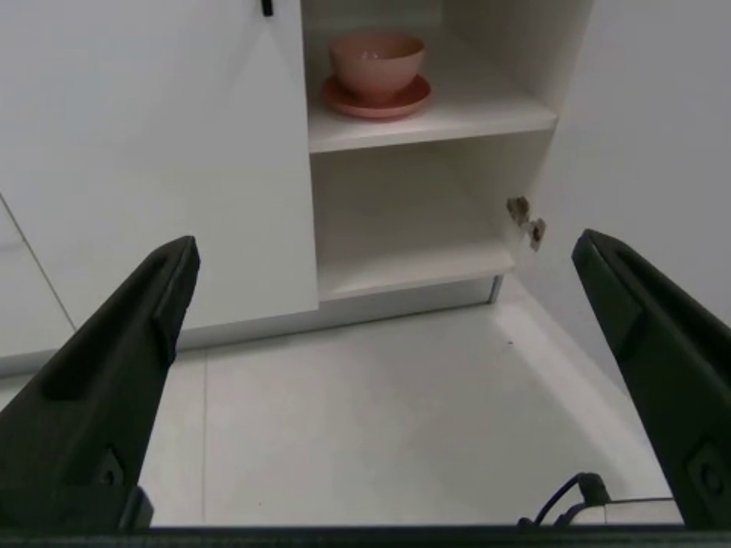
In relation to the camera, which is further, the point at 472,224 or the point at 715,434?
the point at 472,224

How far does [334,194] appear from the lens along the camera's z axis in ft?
3.335

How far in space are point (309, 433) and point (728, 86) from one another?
2.223ft

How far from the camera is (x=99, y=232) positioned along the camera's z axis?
65.2 centimetres

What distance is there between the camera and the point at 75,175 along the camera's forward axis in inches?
23.60

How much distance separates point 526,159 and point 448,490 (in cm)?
52.2

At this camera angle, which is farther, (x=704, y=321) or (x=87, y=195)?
(x=87, y=195)

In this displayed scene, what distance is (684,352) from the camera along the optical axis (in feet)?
0.290

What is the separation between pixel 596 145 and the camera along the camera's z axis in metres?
0.669

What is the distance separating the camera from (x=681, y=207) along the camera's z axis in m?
0.577

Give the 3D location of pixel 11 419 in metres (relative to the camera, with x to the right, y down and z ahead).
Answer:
(-0.053, 0.022, 0.073)

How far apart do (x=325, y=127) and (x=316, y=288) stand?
0.812ft

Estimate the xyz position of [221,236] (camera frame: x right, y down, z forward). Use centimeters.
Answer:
(-19.9, -5.1, 69.4)

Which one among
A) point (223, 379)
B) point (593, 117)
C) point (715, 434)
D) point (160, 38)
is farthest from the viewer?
point (223, 379)

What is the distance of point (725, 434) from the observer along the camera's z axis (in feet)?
0.255

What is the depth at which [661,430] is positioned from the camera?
0.315 feet

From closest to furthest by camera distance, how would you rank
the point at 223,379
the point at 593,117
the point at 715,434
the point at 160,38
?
the point at 715,434, the point at 160,38, the point at 593,117, the point at 223,379

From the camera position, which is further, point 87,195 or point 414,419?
point 414,419

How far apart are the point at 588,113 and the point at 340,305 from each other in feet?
1.602

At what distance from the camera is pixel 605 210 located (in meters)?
0.680

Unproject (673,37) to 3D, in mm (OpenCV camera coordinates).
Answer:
(328, -252, 541)

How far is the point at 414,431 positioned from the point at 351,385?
129 millimetres

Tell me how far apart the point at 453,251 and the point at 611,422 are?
14.95 inches
